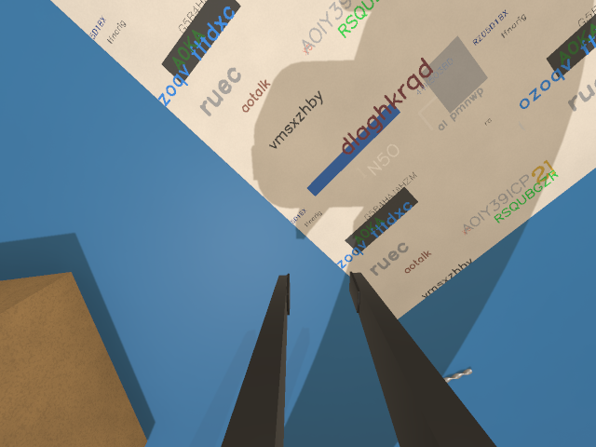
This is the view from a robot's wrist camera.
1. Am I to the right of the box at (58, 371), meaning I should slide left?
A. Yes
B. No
A
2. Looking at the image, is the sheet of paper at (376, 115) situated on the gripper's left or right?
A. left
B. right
B
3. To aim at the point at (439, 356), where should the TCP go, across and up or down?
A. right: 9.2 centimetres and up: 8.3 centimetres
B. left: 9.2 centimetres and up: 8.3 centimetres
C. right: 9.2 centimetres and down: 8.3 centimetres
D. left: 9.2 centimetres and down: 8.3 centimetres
C
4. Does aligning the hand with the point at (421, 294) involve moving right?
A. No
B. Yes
B
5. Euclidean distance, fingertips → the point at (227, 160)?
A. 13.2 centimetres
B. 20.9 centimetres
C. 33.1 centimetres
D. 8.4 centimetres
D
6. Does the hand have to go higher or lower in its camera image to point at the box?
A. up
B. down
B
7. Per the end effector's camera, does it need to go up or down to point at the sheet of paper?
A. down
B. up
B
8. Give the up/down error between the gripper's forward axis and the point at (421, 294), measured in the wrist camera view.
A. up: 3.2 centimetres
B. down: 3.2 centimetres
B
